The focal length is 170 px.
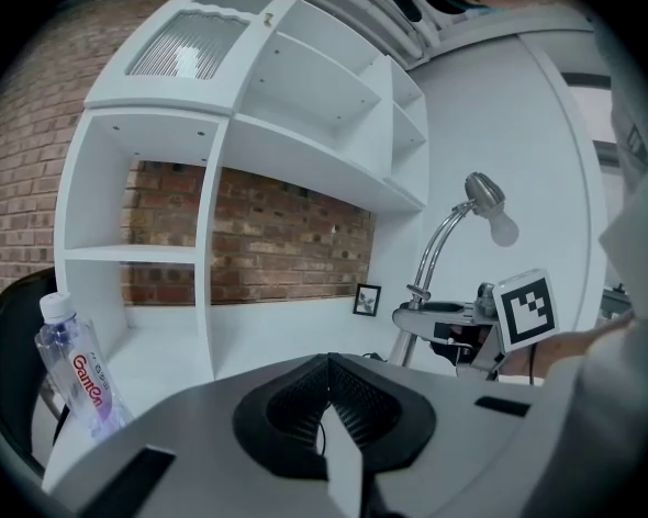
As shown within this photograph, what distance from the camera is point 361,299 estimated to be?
2.491ft

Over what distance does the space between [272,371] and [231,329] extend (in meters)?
0.49

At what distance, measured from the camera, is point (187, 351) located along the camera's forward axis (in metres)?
0.30

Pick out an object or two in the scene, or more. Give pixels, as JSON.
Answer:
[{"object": "lamp", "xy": [481, 191]}, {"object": "bottle", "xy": [75, 366]}]

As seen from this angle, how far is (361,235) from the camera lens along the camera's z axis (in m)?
0.85

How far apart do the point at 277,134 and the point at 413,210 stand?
1.901ft

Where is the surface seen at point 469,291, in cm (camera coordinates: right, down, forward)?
(71.9, 15.0, 65.6)

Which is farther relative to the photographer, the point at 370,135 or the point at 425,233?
the point at 425,233

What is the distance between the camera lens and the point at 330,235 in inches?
29.10

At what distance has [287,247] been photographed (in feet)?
2.07

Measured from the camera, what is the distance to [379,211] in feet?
2.45

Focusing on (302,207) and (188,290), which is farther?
(302,207)

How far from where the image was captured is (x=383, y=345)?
2.330ft

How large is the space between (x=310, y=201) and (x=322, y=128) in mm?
301

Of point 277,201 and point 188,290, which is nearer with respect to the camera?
point 188,290

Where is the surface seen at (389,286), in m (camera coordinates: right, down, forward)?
(0.300, 0.127, 0.724)

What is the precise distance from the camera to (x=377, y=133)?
17.58 inches

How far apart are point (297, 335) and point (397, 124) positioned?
0.90m
